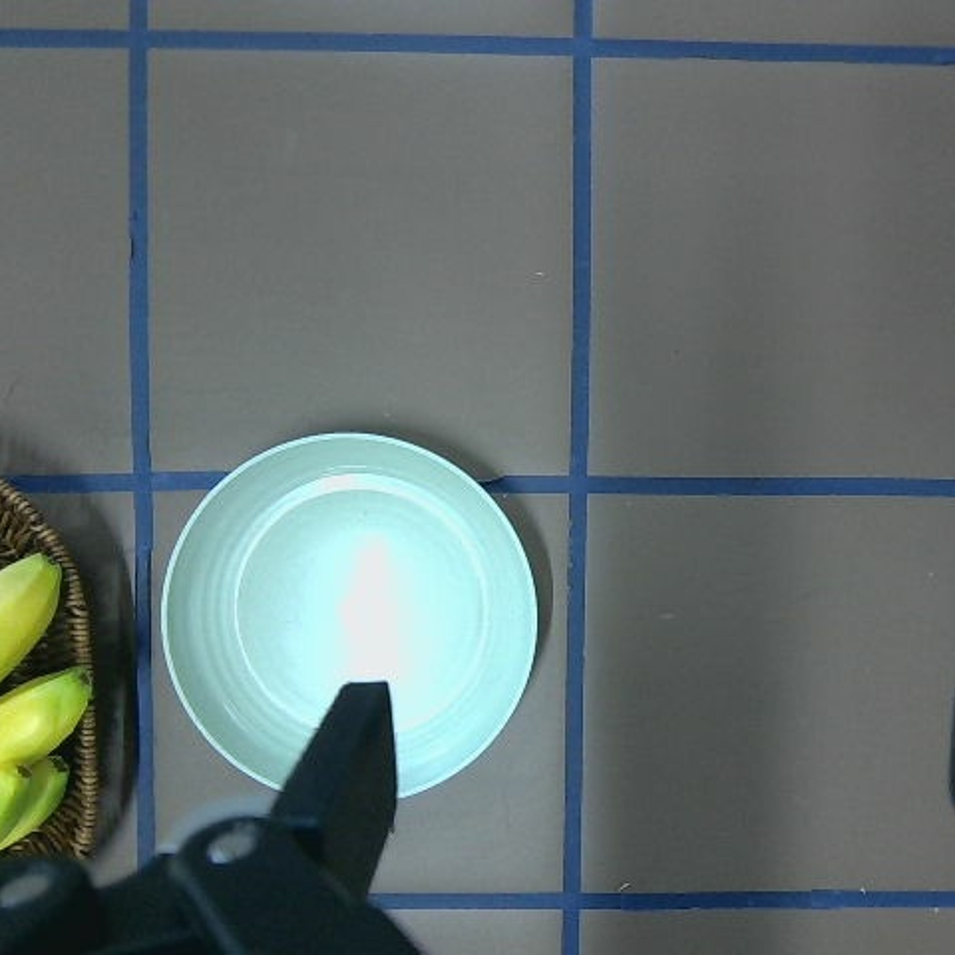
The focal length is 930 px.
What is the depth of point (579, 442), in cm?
51.3
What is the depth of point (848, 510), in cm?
51.8
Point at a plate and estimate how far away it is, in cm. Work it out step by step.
Pixel: (347, 558)
Edge pixels: (162, 600), (535, 624)
Size in pixels = sqrt((535 - 162)**2 + (624 - 600)**2) = 374 px
True size ~ 19.7 cm
Distance = focal length * true size / size in pixels = 930 * 19.7 / 374 = 49.0 cm
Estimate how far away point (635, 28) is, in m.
0.50
